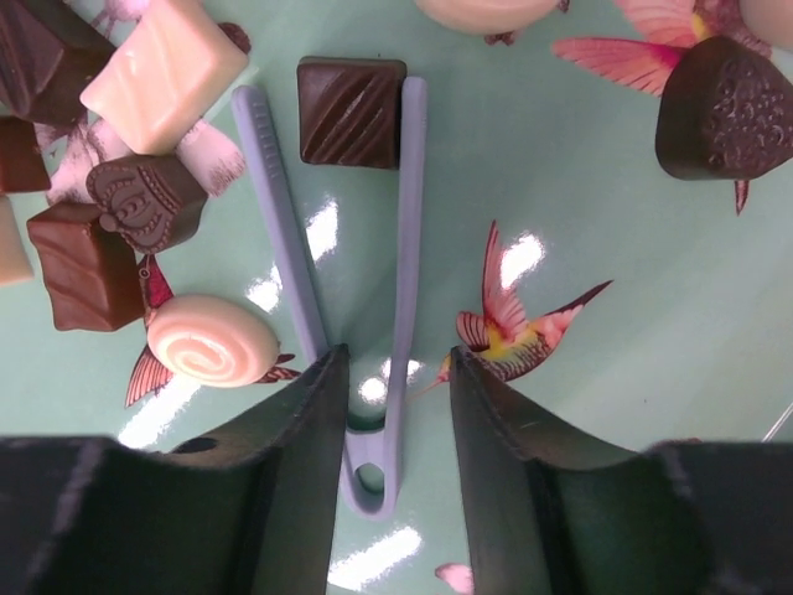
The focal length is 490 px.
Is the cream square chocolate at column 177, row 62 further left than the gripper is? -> Yes
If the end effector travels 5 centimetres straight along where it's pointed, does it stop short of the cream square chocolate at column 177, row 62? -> No
